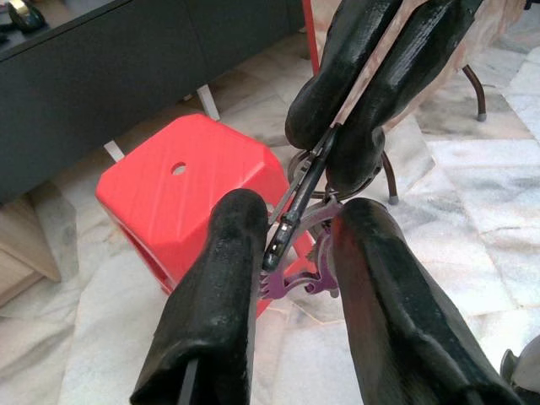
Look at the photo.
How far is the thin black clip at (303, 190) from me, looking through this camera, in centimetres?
It's 10.7 centimetres away.
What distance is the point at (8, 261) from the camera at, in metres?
0.905 metres from the camera.
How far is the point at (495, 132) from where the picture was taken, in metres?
The depth is 1.101 metres.
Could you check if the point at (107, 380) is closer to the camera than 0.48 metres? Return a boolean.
False
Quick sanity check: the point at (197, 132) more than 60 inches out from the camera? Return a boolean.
False
